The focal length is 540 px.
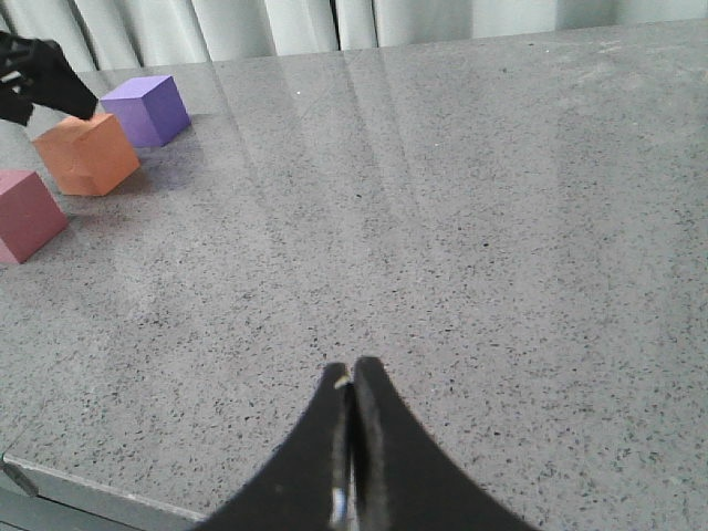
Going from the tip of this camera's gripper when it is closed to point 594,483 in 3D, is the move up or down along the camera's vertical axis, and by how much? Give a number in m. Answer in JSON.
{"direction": "down", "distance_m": 0.062}

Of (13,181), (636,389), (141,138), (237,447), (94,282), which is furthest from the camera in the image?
(141,138)

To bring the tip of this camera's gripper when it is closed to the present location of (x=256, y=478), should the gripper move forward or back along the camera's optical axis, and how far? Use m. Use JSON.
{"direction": "back", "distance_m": 0.044}

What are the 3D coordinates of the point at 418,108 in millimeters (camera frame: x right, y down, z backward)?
(62, -148, -555)

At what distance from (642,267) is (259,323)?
0.232 meters

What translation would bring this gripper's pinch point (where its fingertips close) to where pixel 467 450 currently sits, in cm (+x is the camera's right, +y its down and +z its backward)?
(4.9, 5.7, -13.0)

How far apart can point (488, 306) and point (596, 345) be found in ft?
0.201

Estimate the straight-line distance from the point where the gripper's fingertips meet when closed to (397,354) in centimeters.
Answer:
18.7

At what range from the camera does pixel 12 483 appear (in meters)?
0.307

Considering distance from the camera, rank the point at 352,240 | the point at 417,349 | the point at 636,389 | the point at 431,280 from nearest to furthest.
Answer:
the point at 636,389 → the point at 417,349 → the point at 431,280 → the point at 352,240

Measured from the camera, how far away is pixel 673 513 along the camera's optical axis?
20.7 centimetres

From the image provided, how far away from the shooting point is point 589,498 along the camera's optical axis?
8.60 inches

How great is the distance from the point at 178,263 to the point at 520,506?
1.013ft

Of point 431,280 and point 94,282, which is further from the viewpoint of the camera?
point 94,282

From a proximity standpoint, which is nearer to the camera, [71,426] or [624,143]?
[71,426]

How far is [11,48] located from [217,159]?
0.197 meters

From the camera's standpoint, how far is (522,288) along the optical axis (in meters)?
0.320

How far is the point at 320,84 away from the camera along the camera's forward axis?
0.681m

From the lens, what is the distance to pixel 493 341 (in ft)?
0.963

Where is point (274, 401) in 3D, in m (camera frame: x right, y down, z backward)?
(-0.045, 0.080, -0.296)

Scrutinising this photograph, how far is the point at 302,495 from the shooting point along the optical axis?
68 millimetres

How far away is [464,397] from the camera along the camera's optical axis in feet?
0.883

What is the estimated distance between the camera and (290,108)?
25.13 inches

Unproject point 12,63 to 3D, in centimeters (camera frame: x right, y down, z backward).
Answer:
(-28.9, -15.9, -45.6)

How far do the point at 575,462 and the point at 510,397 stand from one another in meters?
0.042

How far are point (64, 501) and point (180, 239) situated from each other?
21.8 centimetres
